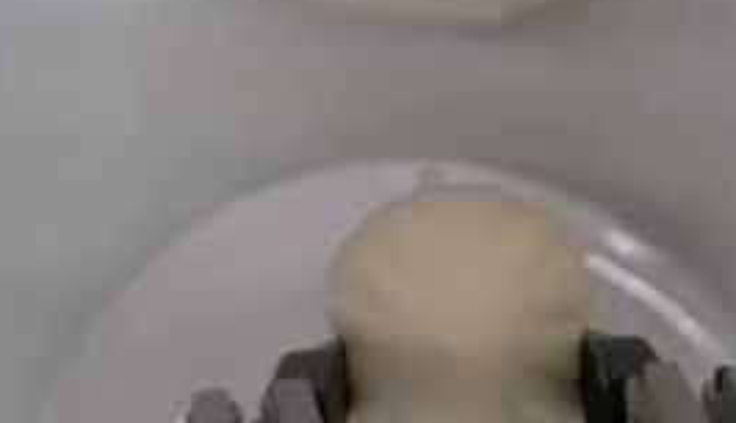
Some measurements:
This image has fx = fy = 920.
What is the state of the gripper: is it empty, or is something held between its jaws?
Holding something
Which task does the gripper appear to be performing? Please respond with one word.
Grasping
Tell me the distance between the camera and pixel (333, 100). Use cm. A rough figure will do. Write numbers in words.
forty-two centimetres
In this picture, how far from the camera is pixel (300, 311)? Use cm. A rough figure will do. Write numbers in words.
thirty-nine centimetres
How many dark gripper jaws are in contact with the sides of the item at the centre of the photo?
Two dark gripper jaws are in contact with its sides.
please estimate depth for the spot near (123, 374)
Use cm. A rough figure will do. Write numbers in words.
thirty-eight centimetres
distance camera pixel (78, 330)
Use cm. A rough figure will do. Write numbers in words.
forty centimetres
